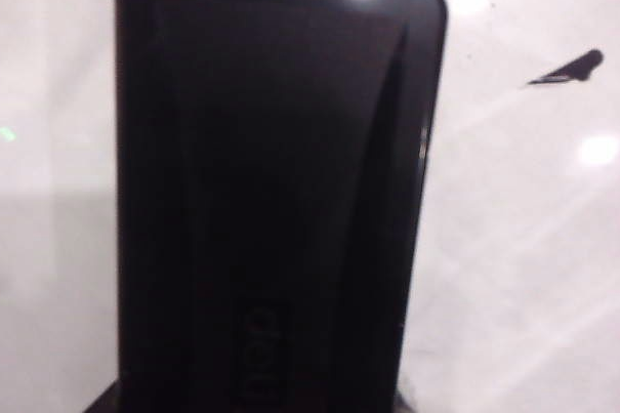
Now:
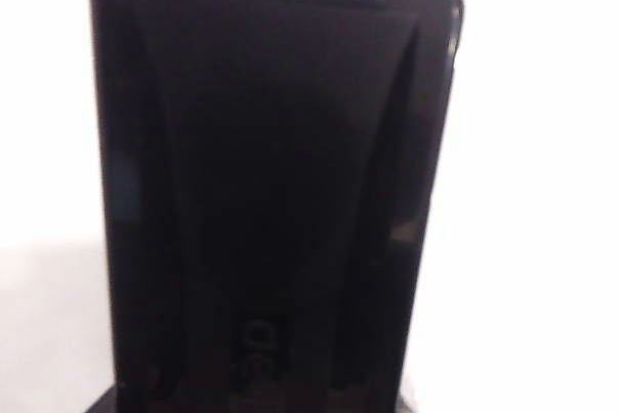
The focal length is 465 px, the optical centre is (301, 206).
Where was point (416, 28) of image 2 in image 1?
moved
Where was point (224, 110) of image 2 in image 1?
moved
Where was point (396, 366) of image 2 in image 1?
on the gripper
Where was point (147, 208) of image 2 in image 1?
moved
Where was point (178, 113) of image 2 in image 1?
moved
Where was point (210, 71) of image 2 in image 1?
moved
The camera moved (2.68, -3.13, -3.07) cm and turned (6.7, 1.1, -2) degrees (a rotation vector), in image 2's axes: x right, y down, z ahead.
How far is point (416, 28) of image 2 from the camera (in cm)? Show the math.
Match in image 1: it moved, so can't triangulate
Depth by eye: about 6.5 cm
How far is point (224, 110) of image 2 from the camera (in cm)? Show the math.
Match in image 1: it moved, so can't triangulate
Depth by eye: about 6.9 cm
